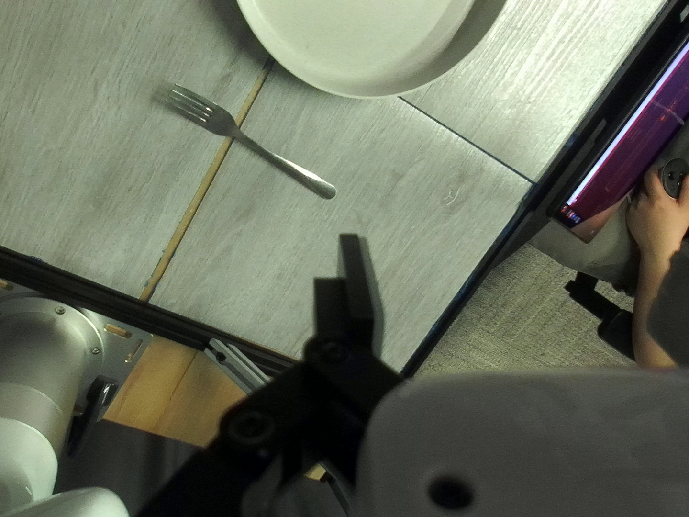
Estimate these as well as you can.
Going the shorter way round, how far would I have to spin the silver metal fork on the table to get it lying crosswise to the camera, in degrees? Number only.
35
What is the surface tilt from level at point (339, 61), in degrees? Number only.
3
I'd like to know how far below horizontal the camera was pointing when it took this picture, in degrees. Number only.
61
